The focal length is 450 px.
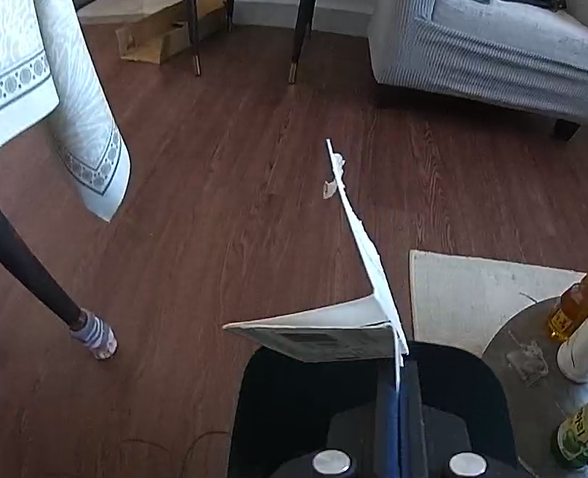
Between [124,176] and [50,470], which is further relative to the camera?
[50,470]

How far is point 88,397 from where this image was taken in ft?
1.993

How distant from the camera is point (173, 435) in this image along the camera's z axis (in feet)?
1.891

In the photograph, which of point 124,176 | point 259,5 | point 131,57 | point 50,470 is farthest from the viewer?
point 259,5

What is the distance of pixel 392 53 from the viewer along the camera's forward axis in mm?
1006

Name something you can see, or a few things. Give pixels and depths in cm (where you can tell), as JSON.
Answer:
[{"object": "black bin", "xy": [285, 405]}, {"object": "torn white folded paper", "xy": [371, 272]}, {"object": "armchair", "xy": [511, 19], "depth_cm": 88.0}]

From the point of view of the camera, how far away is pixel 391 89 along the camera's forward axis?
1.284 metres

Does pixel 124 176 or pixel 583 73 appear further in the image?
pixel 583 73

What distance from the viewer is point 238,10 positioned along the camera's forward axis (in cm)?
156.9

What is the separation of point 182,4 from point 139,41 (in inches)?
9.46

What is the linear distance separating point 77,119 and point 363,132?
843 millimetres

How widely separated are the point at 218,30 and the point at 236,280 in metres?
1.181

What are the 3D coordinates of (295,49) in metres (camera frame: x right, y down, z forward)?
(-0.016, -0.539, 1.208)

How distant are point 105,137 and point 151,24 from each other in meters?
1.291

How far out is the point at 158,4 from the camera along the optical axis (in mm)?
1825

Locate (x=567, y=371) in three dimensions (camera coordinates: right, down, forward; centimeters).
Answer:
(35.1, 17.4, 48.5)

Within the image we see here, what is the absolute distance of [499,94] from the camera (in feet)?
3.352

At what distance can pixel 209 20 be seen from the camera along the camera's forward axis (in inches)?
57.35
